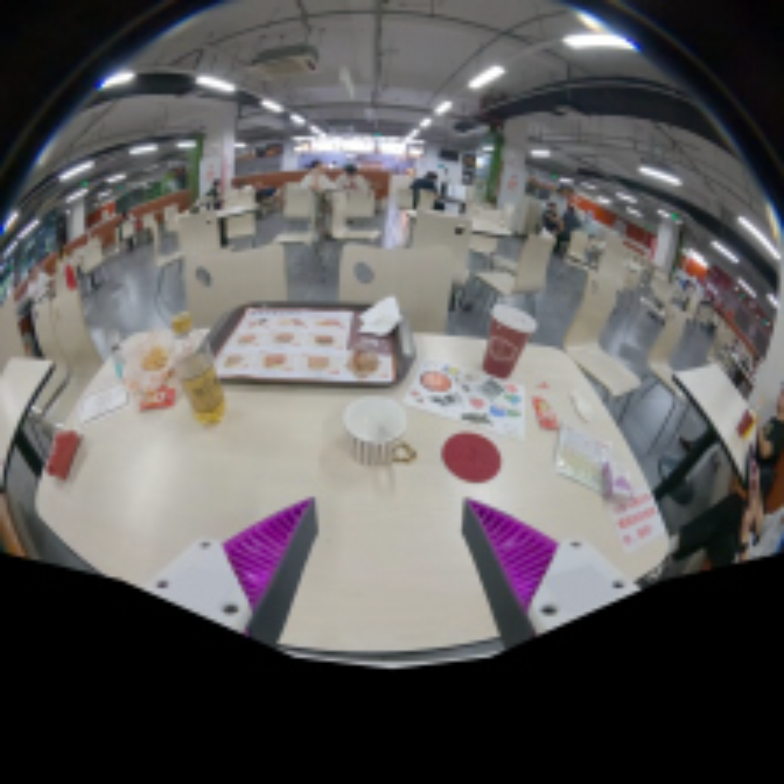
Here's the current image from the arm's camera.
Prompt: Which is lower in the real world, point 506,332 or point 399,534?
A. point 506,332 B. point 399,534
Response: B. point 399,534

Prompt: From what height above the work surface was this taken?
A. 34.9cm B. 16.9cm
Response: A. 34.9cm

